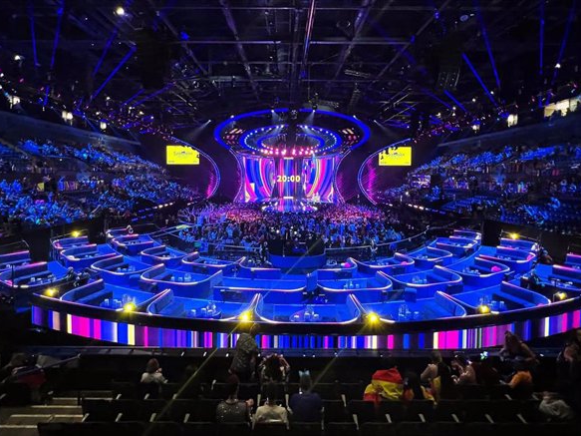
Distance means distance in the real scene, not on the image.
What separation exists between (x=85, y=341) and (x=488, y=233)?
1462 centimetres

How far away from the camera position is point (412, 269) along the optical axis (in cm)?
1322

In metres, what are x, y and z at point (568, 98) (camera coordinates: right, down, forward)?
(16.54, -7.11, 23.11)

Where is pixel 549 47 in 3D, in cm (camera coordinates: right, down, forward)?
(1072, -705, 1609)

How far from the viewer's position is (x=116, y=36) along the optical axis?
14058 millimetres

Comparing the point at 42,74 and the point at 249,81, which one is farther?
the point at 249,81

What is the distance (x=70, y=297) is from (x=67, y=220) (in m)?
7.15

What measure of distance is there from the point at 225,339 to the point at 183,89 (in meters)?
15.6

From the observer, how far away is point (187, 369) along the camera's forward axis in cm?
445

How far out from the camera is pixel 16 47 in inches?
651

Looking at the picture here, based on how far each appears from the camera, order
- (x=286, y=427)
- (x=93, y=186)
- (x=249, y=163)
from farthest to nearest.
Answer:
(x=249, y=163), (x=93, y=186), (x=286, y=427)

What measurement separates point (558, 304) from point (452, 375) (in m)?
4.68

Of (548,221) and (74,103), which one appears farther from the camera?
(74,103)

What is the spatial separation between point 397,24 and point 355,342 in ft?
38.1

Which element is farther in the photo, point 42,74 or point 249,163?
point 249,163

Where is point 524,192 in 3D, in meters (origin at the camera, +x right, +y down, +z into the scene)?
(12.04, -1.33, 20.01)

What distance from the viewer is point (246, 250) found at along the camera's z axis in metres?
13.9

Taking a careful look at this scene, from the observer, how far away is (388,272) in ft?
41.6

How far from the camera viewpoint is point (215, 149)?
3123 cm

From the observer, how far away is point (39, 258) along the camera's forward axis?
13.4 meters

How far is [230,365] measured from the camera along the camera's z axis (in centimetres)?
514

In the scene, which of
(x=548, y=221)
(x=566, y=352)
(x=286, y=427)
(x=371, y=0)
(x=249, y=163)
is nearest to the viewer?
(x=286, y=427)

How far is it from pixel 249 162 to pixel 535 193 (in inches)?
876
